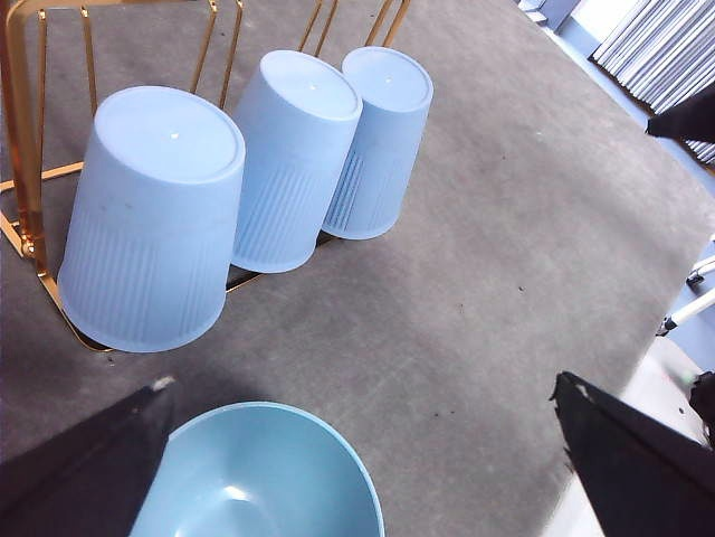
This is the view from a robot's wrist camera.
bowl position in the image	(269,469)
